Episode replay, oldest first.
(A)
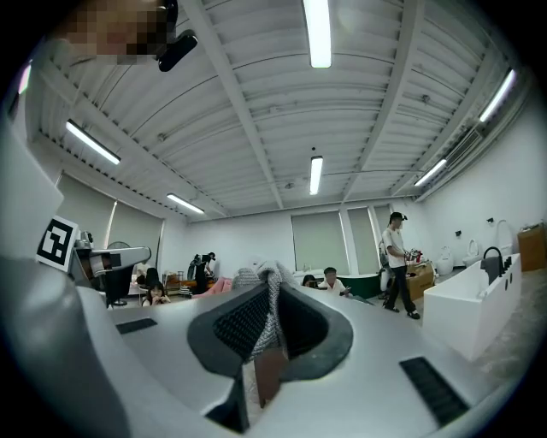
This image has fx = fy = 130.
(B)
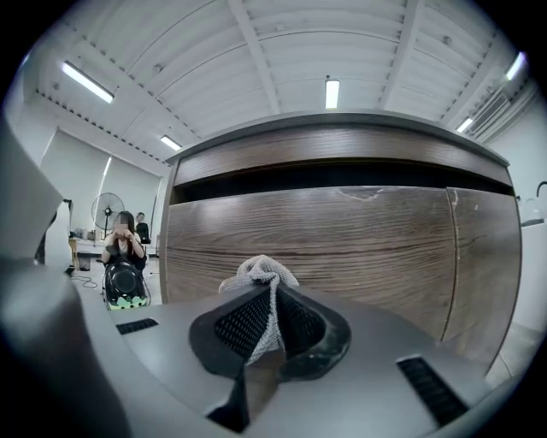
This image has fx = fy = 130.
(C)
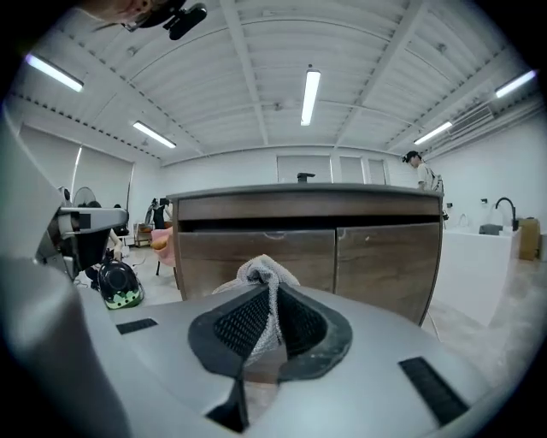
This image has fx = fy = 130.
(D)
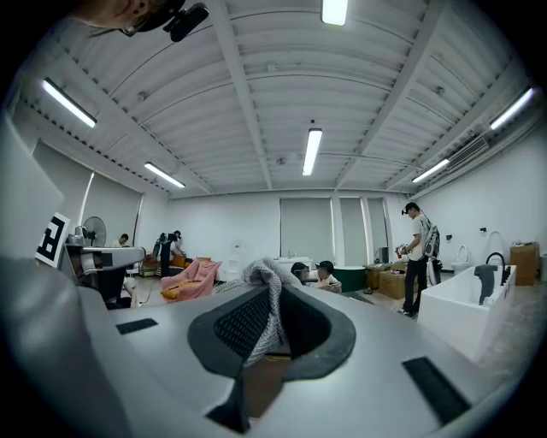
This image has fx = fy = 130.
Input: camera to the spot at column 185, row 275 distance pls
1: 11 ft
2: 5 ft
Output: 2: 5 ft
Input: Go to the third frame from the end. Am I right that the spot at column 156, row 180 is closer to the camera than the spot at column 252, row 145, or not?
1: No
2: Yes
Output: 1: No
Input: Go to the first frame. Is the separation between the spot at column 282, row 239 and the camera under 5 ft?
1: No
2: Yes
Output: 1: No
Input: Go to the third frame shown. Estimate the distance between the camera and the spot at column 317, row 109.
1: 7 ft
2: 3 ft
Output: 1: 7 ft
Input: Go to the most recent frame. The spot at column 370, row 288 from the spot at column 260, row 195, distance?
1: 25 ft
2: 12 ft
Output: 2: 12 ft
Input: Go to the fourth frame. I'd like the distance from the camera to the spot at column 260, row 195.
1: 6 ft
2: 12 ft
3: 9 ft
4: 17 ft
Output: 2: 12 ft
